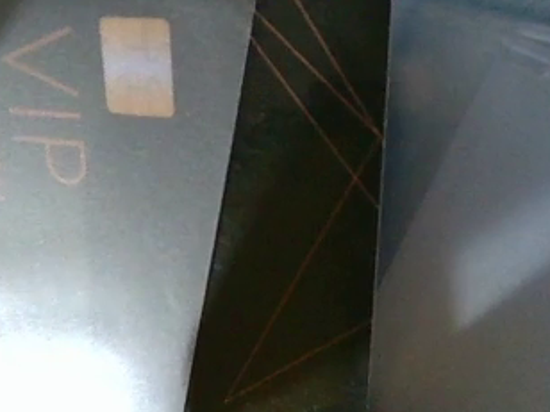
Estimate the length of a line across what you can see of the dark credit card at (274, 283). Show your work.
Actual span: about 2.0 cm
Edge pixels: (209, 278), (371, 292)
Span in pixels = sqrt((371 - 209)^2 + (292 - 278)^2) = 163 px
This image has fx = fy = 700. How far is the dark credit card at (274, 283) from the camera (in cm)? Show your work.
Distance = focal length * actual span / span in pixels = 700 * 2.0 / 163 = 8.6 cm
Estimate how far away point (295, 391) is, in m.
0.09
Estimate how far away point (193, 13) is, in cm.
7.8
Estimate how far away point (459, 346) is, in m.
0.09
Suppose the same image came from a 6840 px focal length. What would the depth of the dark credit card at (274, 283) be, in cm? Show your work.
Distance = focal length * actual span / span in pixels = 6840 * 2.0 / 163 = 83.9 cm
